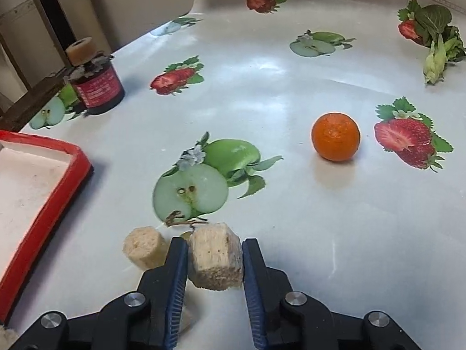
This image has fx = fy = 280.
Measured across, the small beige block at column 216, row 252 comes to 2.2 cm.
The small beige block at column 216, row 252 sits 11.2 cm from the camera.
